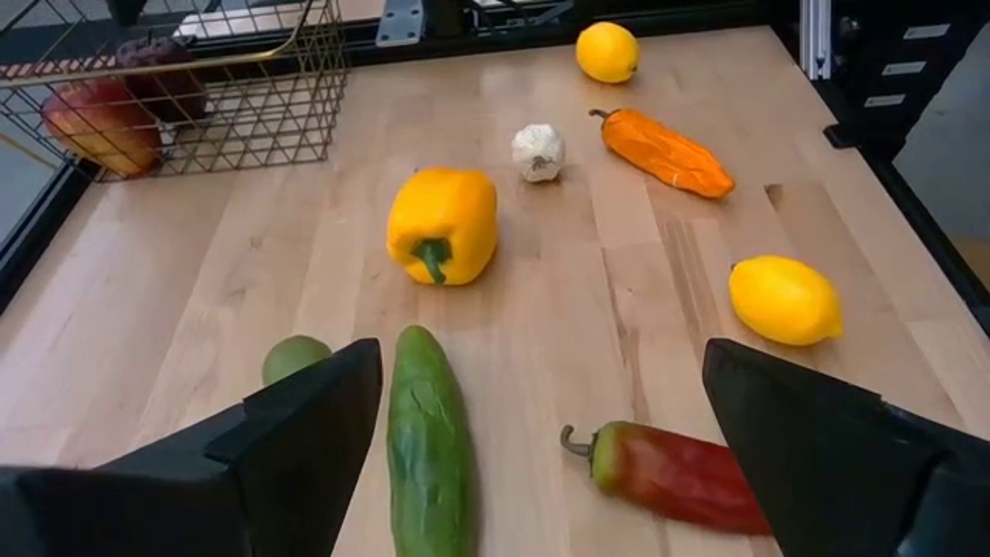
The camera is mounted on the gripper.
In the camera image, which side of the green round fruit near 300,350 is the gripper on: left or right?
right
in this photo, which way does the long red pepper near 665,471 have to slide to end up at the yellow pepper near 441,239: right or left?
left
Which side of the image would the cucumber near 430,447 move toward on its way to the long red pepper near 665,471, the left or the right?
right
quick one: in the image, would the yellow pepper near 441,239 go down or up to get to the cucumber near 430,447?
down
